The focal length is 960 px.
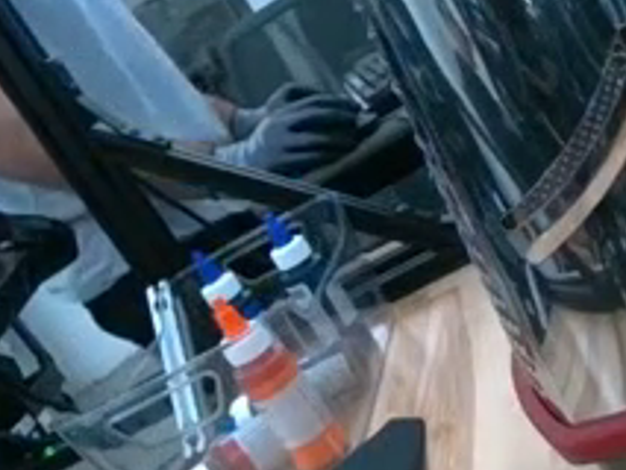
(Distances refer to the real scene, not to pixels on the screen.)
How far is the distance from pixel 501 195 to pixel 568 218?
2.4 centimetres

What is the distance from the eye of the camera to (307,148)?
3.891 ft

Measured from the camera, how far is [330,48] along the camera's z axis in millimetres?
2075

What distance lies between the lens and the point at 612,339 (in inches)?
12.08

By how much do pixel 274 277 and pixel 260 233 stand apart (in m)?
0.062

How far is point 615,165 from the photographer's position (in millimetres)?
289

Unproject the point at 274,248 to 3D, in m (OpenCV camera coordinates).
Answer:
(-0.026, 0.011, 0.737)

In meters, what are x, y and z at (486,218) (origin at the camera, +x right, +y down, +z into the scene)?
(0.059, -0.005, 0.319)

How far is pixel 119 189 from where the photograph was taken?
823mm

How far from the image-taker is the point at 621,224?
0.293 metres

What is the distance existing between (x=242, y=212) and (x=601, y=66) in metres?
0.569

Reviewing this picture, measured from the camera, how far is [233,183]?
2.618 ft

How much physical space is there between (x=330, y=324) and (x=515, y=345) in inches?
13.67

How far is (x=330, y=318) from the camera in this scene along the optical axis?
0.699 metres

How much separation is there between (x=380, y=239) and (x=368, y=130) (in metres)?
0.351

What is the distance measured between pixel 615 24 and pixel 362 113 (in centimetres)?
92.1

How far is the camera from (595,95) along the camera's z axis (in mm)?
285

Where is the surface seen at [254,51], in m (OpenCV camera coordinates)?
(-0.120, -0.405, 2.203)
